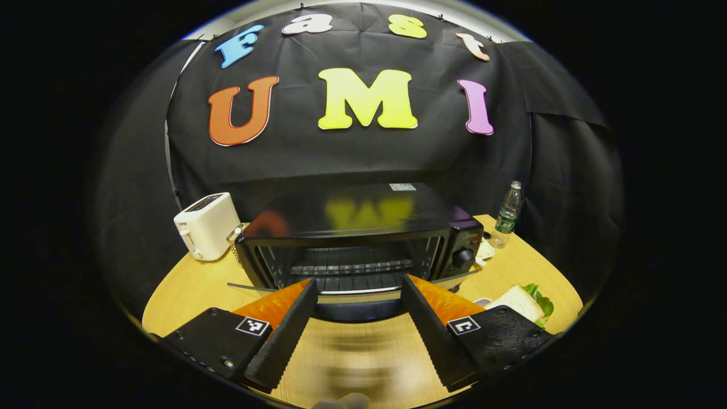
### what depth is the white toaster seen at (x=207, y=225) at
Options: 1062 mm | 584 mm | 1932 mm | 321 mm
321 mm

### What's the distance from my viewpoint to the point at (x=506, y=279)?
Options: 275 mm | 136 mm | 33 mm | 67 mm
275 mm

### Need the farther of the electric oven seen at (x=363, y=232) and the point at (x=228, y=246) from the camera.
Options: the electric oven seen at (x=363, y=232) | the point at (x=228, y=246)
the point at (x=228, y=246)

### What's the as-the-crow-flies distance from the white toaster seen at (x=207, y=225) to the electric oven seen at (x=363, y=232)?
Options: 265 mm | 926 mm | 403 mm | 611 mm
403 mm

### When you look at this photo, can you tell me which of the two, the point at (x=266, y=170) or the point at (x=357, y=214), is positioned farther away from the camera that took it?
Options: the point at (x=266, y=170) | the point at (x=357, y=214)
the point at (x=266, y=170)

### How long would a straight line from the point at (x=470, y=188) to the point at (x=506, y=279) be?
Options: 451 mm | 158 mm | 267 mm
451 mm

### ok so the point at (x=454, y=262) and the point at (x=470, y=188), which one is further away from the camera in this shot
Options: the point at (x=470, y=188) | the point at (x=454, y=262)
the point at (x=470, y=188)

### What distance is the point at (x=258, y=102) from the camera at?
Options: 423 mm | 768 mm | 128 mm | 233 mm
423 mm

